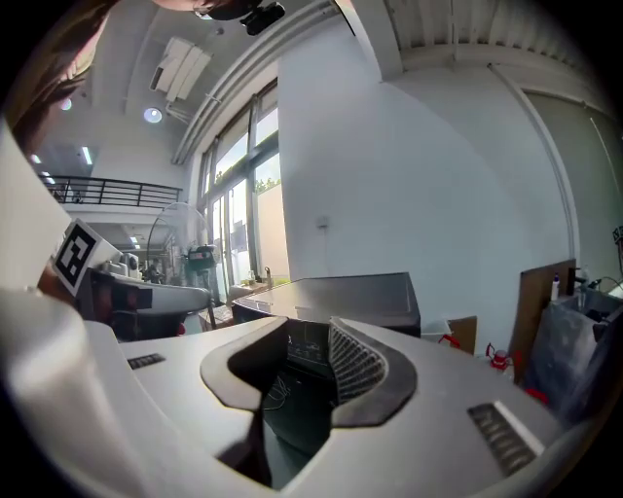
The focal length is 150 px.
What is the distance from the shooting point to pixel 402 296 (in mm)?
340

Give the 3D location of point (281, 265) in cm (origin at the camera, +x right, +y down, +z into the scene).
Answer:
(-38.5, 22.5, 185.9)

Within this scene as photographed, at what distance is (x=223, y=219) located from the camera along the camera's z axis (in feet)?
8.612

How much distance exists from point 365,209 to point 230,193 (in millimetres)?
2641

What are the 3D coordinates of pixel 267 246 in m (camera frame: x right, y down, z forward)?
(-0.625, -0.015, 2.008)

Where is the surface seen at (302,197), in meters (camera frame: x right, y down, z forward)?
(-0.082, -0.433, 1.235)

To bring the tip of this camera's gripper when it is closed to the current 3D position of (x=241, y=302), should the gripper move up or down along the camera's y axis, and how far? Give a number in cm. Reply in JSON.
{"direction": "down", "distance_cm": 15.2}

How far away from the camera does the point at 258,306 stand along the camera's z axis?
1.429 ft

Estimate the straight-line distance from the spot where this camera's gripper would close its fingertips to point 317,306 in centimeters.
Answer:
29.7

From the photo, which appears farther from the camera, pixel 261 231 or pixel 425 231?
pixel 261 231

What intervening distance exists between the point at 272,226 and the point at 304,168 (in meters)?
0.968

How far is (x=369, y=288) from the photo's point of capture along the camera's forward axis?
47.8 cm

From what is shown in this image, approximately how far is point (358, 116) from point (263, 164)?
5.415ft

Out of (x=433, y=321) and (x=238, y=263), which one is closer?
(x=433, y=321)

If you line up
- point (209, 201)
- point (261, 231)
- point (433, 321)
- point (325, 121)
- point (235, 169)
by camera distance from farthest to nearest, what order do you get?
point (209, 201)
point (235, 169)
point (261, 231)
point (325, 121)
point (433, 321)

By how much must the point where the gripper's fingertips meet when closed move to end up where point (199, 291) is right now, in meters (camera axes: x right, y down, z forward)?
(-0.106, -0.009, 0.017)

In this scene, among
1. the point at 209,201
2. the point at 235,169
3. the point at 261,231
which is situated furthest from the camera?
the point at 209,201

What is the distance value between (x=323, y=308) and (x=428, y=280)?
803mm

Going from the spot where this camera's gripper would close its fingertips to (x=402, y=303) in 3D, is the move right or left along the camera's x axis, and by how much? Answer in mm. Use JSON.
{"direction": "right", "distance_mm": 216}

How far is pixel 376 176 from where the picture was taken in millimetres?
910

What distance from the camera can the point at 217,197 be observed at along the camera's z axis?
2.778 meters

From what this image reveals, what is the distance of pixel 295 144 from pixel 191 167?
441.7 centimetres

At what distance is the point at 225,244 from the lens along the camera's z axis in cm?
257.0

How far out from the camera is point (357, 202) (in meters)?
0.990

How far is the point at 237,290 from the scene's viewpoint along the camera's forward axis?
5.103 ft

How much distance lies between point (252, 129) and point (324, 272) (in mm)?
2878
